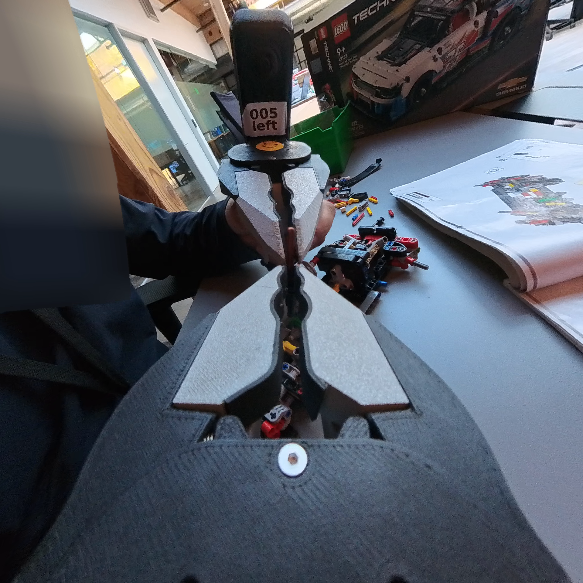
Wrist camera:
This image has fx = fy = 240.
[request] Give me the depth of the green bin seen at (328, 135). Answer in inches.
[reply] 19.6 in
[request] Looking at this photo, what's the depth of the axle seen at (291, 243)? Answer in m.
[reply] 0.140 m
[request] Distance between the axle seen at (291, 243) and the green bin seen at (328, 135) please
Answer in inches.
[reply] 18.4 in
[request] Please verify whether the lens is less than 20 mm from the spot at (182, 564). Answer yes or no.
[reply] no
